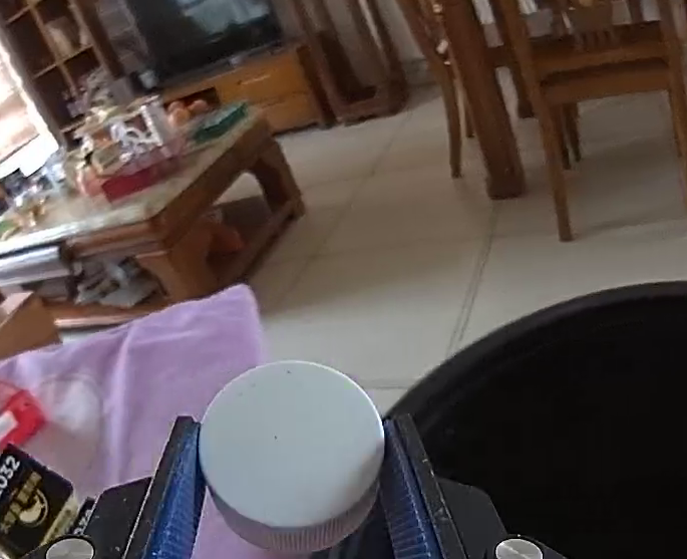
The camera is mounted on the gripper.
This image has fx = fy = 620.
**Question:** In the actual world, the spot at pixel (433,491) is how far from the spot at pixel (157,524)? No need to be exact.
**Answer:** 4 cm

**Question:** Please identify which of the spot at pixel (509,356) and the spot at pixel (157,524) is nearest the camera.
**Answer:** The spot at pixel (157,524)

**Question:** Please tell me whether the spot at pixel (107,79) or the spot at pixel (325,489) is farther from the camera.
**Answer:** The spot at pixel (107,79)

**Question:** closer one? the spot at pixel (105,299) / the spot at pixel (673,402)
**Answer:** The spot at pixel (673,402)

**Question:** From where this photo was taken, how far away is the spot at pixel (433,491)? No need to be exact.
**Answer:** 9 cm

